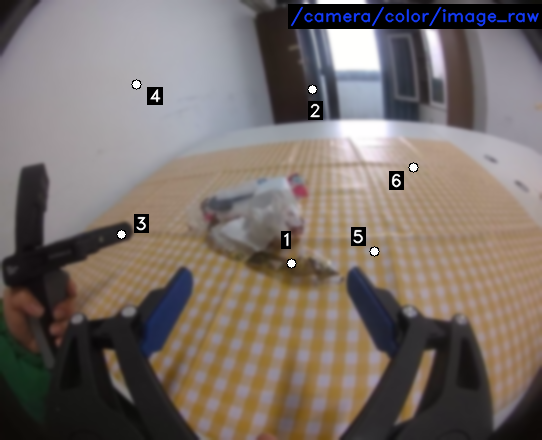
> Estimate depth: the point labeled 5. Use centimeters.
Around 23.3 cm
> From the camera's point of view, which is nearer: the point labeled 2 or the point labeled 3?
The point labeled 3
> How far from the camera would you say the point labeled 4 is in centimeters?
Around 62.9 cm
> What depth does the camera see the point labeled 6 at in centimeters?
Around 39.8 cm
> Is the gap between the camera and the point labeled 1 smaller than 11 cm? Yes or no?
No
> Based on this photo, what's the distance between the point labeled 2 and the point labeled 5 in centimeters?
Around 253.9 cm
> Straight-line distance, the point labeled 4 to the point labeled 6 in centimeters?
Around 105.8 cm
